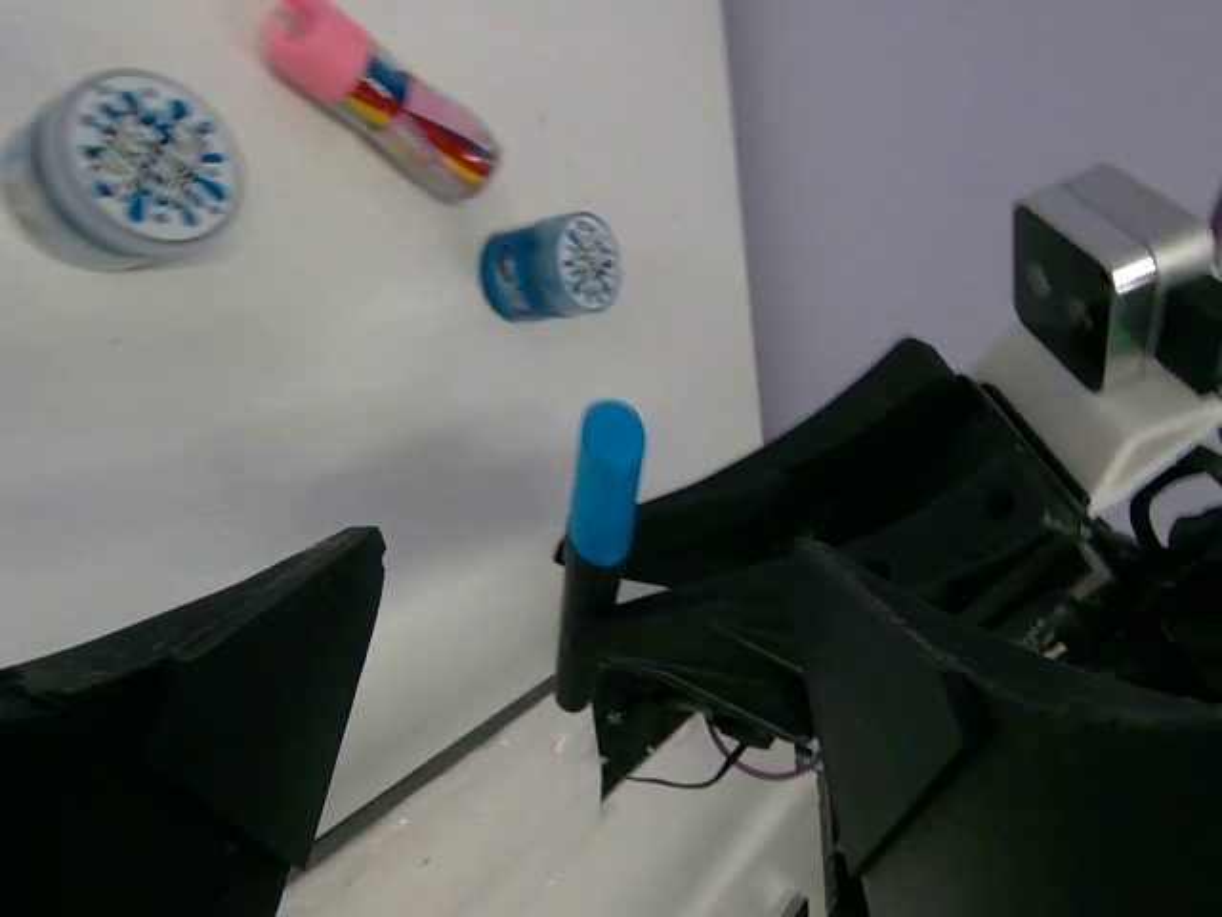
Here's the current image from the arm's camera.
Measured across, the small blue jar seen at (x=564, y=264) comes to 0.058 m.
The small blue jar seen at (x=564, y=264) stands 0.072 m high.
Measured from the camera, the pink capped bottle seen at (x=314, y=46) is 0.359 m away.
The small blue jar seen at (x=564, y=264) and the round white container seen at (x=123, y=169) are 0.238 m apart.
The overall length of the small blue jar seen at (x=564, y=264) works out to 0.089 m.
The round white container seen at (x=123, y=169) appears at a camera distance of 0.268 m.
